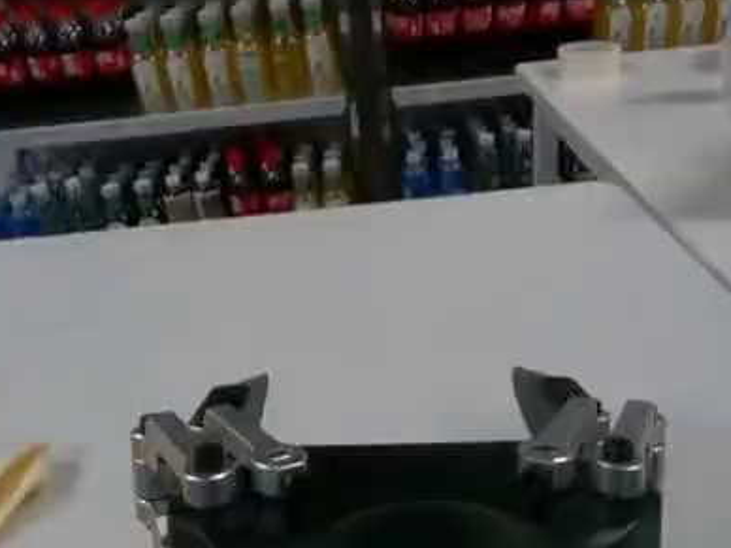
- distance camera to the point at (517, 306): 0.44 m
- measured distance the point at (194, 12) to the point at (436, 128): 0.59 m
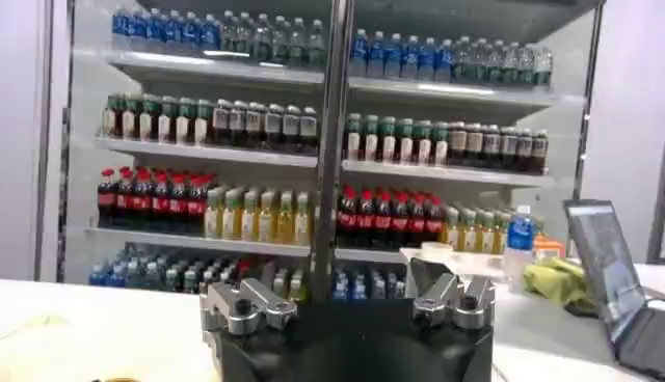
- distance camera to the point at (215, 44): 1.39 m
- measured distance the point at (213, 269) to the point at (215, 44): 0.93 m
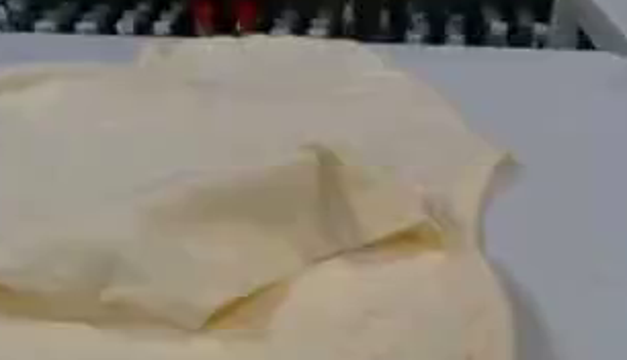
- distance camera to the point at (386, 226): 0.31 m
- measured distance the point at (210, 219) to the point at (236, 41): 0.29 m
